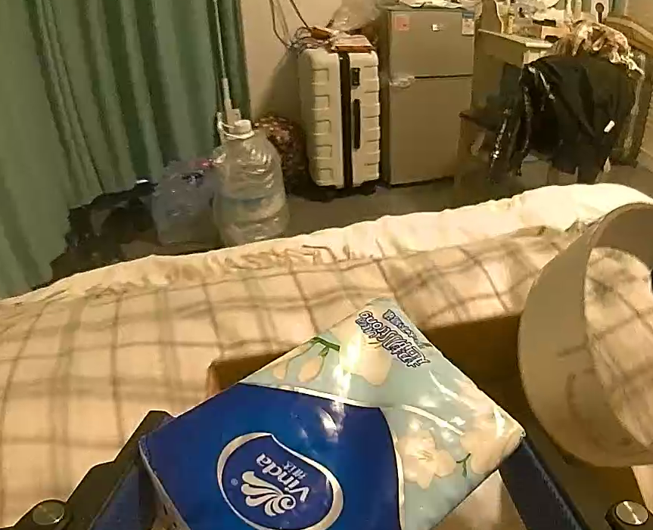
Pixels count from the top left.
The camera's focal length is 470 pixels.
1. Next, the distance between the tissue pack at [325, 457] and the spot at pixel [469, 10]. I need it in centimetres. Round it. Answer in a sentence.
The distance is about 207 centimetres.
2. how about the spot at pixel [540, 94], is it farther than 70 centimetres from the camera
yes
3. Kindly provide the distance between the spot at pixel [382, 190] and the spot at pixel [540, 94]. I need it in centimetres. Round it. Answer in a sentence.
It comes to 92 centimetres.
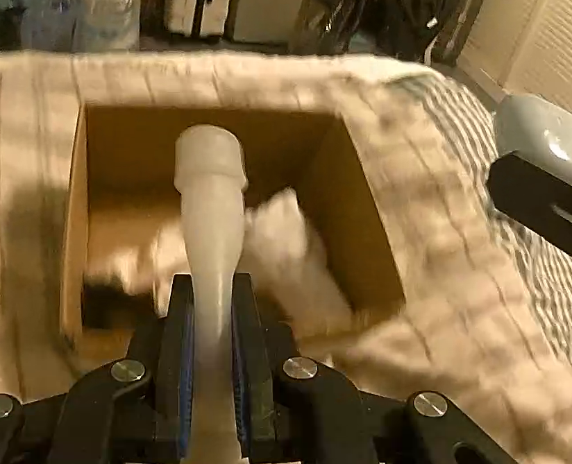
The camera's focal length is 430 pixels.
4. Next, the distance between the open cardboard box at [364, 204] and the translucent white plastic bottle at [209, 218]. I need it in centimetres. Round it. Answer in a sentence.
The distance is about 22 centimetres.
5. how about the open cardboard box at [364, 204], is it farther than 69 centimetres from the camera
no
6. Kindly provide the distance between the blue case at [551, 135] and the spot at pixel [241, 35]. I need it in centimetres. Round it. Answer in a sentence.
It comes to 207 centimetres.
